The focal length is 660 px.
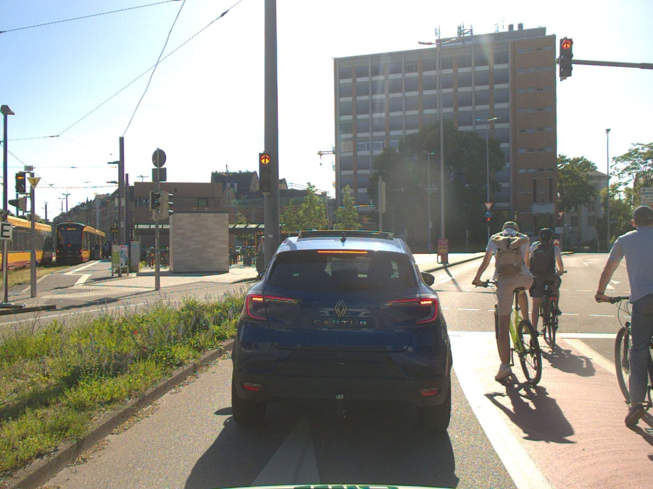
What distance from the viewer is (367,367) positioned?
497cm

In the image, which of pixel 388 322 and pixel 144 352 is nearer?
pixel 388 322

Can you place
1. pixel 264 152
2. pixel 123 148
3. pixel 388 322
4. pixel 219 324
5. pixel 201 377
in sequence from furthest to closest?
pixel 123 148, pixel 264 152, pixel 219 324, pixel 201 377, pixel 388 322

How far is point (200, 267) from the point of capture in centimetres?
3214

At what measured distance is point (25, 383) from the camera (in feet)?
20.7

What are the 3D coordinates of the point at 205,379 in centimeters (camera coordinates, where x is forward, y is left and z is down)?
(741, 137, 146)

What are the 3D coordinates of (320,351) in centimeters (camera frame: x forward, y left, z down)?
(496, 4, 77)

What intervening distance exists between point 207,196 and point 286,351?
66131 millimetres

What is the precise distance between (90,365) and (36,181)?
14.1 metres

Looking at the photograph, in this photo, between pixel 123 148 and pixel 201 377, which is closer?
pixel 201 377

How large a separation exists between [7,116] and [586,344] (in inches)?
537

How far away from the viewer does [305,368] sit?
4939mm

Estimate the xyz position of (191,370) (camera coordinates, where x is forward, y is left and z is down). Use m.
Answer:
(7.34, 1.51, 1.34)

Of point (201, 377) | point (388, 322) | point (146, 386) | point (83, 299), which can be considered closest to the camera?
point (388, 322)

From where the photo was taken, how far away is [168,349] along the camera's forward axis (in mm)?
7487

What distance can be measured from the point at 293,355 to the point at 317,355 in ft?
0.62

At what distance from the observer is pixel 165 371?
6.96 metres

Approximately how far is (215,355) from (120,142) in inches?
1205

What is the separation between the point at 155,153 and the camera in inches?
876

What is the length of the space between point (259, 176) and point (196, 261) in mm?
18978

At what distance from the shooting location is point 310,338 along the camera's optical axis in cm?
497

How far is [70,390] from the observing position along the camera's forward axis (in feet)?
19.8

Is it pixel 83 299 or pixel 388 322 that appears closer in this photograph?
pixel 388 322
